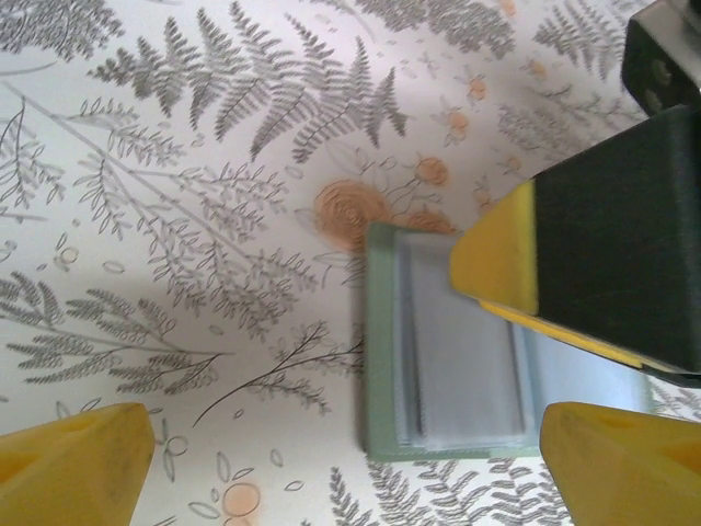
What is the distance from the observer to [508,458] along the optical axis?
19.1 centimetres

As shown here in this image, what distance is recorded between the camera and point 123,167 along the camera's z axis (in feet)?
0.60

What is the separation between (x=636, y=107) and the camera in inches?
12.56

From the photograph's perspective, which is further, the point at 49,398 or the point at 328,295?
the point at 328,295

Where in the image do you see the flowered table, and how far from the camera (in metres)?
[165, 164], 0.190 metres

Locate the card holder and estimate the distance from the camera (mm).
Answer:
[449,363], 190 mm

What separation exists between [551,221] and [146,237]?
6.01 inches

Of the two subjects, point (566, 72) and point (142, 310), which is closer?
point (142, 310)

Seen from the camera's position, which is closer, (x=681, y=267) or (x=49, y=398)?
(x=681, y=267)

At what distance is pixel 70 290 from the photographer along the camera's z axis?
0.527 feet

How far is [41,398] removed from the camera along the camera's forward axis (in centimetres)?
14.6

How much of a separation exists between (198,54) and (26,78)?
0.08m

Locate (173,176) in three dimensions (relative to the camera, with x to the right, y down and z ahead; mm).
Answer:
(-80, -39, 189)

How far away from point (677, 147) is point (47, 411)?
199 millimetres

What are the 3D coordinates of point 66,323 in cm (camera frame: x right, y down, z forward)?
(-10.7, 2.2, 15.6)

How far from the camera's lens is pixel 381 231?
0.655 ft

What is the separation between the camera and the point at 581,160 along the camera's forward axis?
0.341 feet

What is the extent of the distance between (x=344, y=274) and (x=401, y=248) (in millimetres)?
29

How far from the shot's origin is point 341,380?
180 millimetres
